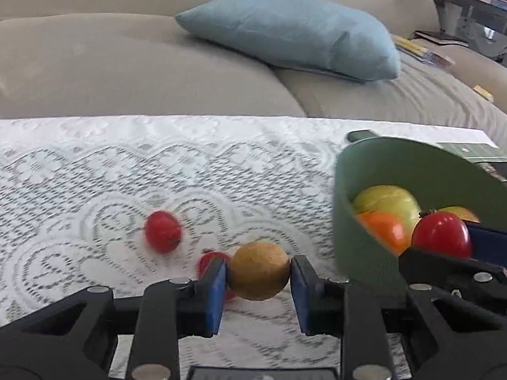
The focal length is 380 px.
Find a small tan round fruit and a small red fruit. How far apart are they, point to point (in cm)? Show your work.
Small tan round fruit: at (259, 265), depth ~ 14.6 cm
Small red fruit: at (164, 231), depth ~ 26.3 cm
Offset across the image ~ 7.0 cm
Depth offset = 26.3 - 14.6 = 11.7 cm
Straight-line distance = sqrt(offset across the image**2 + depth offset**2) = sqrt(7.0**2 + 11.7**2) = 13.6 cm
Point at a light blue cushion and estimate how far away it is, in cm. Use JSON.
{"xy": [292, 31], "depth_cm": 67.7}
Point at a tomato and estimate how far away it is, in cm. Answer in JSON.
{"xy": [443, 233], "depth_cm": 15.4}
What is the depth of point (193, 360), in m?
0.203
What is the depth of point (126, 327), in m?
0.090
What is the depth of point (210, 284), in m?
0.115
